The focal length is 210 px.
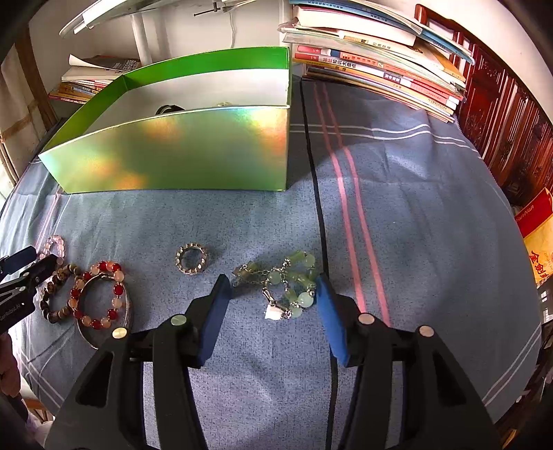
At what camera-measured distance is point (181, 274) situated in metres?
0.129

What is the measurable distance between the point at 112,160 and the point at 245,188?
11.7 cm

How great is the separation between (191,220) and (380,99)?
302 mm

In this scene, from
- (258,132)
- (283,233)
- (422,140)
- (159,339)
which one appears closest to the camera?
(159,339)

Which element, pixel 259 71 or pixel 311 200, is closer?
pixel 311 200

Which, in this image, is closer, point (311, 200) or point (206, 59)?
point (311, 200)

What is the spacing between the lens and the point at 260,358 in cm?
10.2

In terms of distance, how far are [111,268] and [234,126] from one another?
130 millimetres

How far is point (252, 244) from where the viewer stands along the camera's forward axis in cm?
14.1

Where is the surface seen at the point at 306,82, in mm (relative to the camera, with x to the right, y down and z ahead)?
(51, -216, 270)

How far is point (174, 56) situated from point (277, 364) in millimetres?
658

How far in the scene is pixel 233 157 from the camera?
0.135 metres

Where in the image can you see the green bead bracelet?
[290,284]

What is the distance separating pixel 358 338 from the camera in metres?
0.067

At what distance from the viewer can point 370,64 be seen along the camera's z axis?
0.215 metres

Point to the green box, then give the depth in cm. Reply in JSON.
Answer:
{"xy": [173, 163], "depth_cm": 13.9}

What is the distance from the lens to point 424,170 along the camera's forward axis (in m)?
0.178

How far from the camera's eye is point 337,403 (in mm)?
84

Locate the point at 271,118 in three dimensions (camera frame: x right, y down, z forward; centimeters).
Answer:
(-0.1, -5.9, 10.8)
